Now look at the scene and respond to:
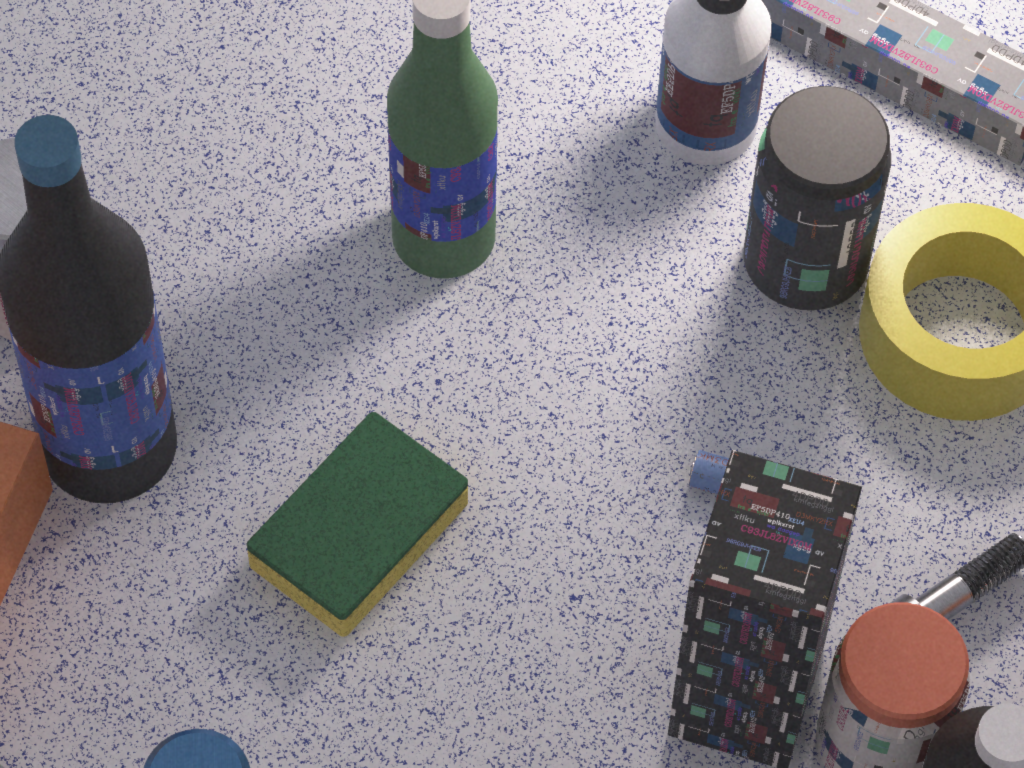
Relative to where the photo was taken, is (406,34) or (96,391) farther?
(406,34)

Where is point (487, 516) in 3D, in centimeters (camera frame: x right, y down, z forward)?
(-1.3, 7.3, 173.2)

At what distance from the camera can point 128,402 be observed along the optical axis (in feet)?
5.406

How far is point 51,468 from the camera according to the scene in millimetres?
1723

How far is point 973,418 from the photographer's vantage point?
1.763m

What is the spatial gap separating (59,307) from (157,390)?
0.122 metres

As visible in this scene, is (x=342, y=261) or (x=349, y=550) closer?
(x=349, y=550)

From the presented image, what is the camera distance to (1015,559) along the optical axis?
1699 mm

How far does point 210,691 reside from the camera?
1.679m

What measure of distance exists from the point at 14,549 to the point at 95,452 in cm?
7.1

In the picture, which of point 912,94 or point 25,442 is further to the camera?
point 912,94

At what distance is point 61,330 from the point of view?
5.150 feet

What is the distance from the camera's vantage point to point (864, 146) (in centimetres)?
169.8

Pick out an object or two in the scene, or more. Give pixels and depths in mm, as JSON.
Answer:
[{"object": "bottle", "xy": [442, 146], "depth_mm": 1688}]

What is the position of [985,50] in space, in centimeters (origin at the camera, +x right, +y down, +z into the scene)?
(27.7, -19.5, 184.2)

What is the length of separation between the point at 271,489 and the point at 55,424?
13.7 cm

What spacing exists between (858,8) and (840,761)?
0.474 m

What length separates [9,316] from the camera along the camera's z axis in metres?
1.591
